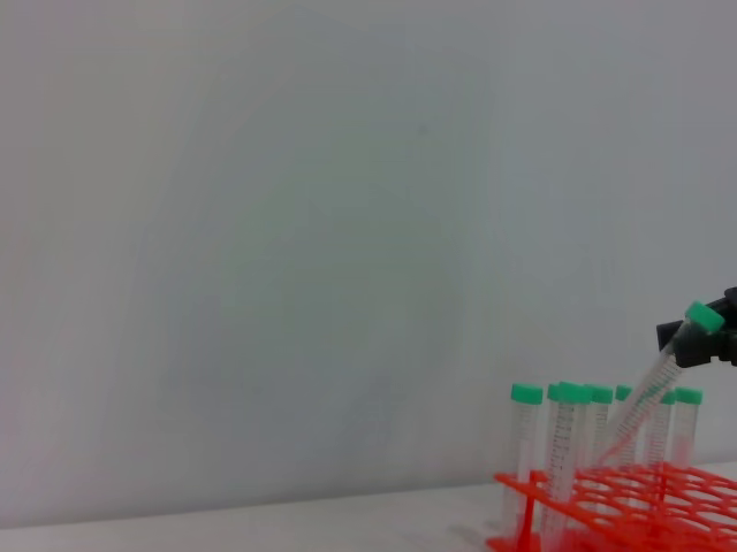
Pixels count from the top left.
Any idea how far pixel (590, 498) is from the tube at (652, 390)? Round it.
~4 in
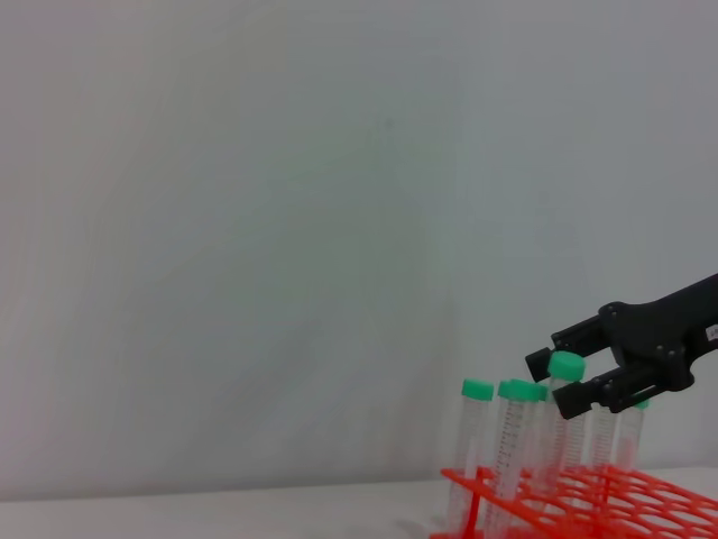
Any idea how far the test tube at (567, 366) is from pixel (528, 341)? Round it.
~9 in
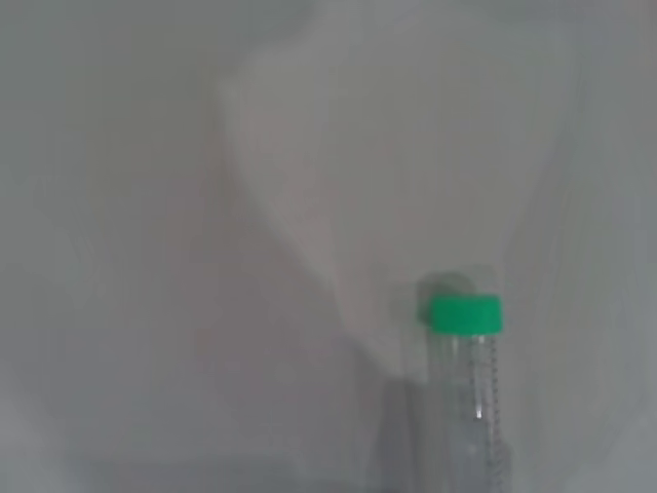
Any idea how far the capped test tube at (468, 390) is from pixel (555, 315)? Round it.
~2 in
